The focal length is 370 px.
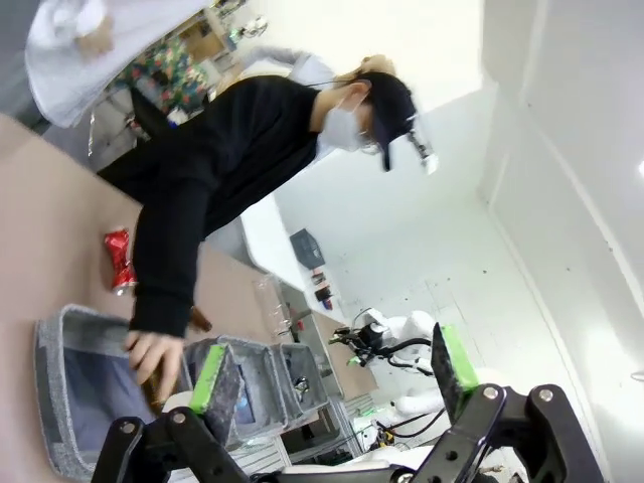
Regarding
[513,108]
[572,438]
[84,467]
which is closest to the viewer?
[572,438]

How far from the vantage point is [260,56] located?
140.5cm

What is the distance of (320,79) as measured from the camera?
1.33m

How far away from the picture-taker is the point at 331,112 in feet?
2.69

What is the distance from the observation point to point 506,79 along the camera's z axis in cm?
195.7

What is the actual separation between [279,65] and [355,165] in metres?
1.24

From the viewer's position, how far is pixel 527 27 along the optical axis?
1.44 m

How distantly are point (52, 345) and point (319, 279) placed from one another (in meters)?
2.16

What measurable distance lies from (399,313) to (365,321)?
2433 millimetres

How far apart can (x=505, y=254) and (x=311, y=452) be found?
2554 mm

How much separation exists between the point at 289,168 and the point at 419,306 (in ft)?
9.24

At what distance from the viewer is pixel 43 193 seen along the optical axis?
1.663ft

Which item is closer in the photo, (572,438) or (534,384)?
(572,438)

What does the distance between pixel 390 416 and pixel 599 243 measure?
168.2 cm

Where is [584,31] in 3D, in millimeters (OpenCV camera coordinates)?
(1130, -931, 1076)

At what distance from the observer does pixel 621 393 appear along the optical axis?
1952 millimetres

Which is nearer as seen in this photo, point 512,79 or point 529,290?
point 512,79

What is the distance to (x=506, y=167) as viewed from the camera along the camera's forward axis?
2635mm

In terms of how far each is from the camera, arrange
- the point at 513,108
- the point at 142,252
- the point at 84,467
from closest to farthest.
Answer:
1. the point at 84,467
2. the point at 142,252
3. the point at 513,108

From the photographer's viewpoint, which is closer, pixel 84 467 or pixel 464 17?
pixel 84 467

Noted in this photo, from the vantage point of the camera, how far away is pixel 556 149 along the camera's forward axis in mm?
1826

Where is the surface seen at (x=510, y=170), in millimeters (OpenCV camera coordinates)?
(1484, -603, 2578)

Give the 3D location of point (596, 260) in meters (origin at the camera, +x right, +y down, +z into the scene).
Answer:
(1.755, 0.084, 1.878)
